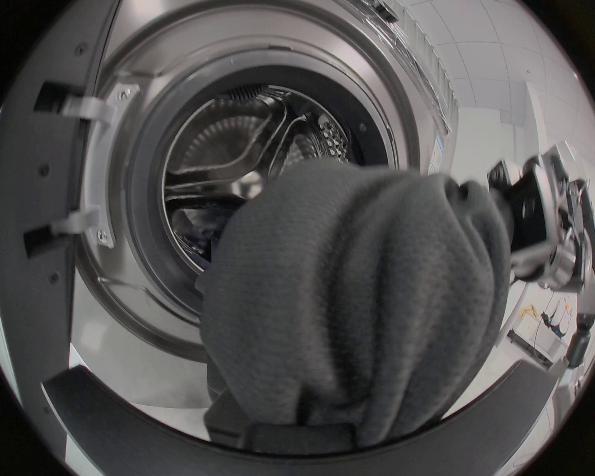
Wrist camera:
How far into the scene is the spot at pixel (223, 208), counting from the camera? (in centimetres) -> 39.4 centimetres.
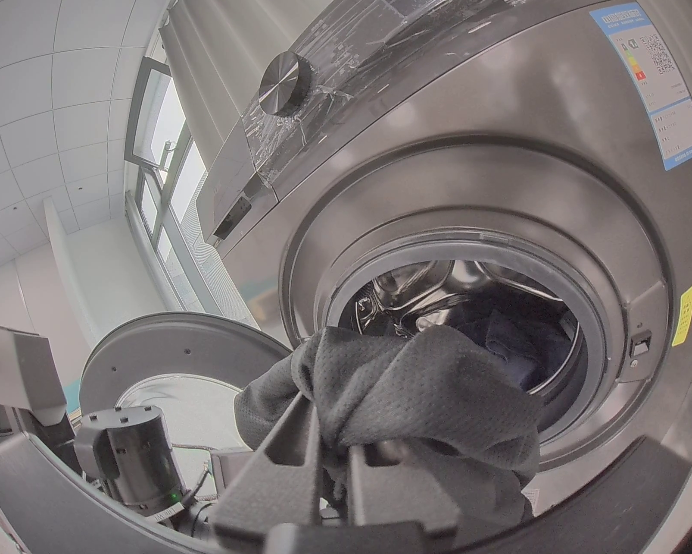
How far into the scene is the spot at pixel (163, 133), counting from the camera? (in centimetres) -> 160.3 centimetres.
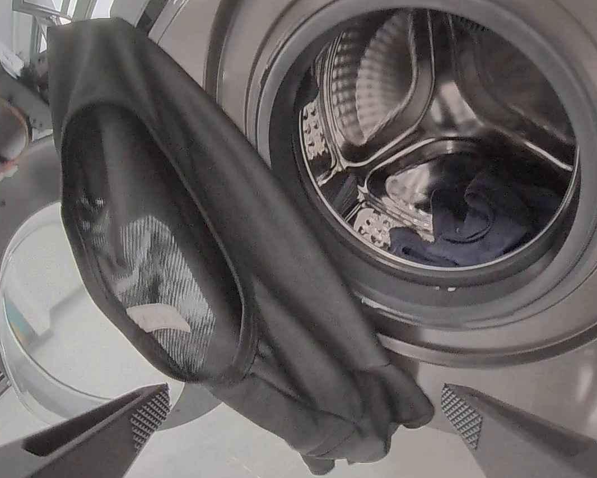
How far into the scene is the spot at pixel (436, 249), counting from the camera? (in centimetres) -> 37.5 centimetres.
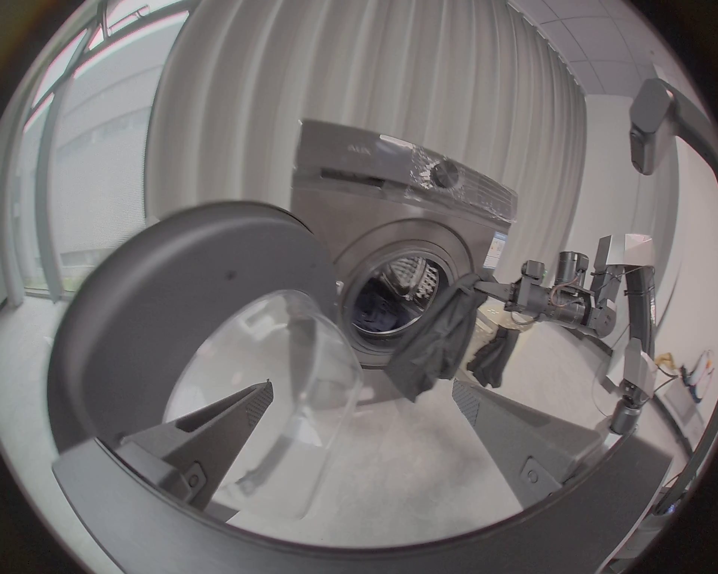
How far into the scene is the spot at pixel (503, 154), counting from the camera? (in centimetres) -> 88.3 centimetres.
